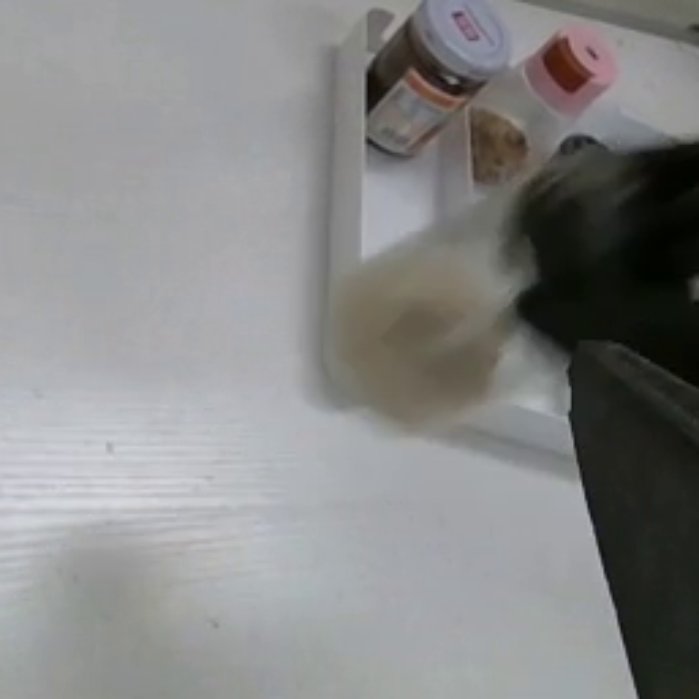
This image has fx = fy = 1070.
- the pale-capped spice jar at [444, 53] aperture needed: 5.7 centimeters
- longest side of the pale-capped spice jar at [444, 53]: 10.2 centimeters
